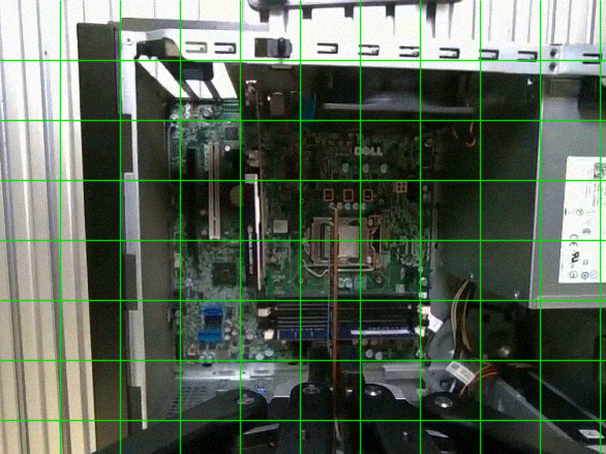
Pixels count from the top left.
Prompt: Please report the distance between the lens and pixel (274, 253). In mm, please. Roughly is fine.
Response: 383

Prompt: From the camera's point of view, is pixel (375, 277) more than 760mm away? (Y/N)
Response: N

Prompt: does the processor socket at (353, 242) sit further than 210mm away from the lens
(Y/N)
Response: Y

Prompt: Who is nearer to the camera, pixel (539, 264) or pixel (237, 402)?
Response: pixel (237, 402)

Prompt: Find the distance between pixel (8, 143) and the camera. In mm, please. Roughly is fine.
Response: 372

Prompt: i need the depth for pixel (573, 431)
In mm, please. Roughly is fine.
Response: 279

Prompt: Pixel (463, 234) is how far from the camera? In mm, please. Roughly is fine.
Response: 347

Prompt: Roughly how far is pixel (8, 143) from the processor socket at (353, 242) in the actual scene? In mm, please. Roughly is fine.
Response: 331

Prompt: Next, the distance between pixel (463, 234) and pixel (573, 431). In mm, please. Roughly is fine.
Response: 161

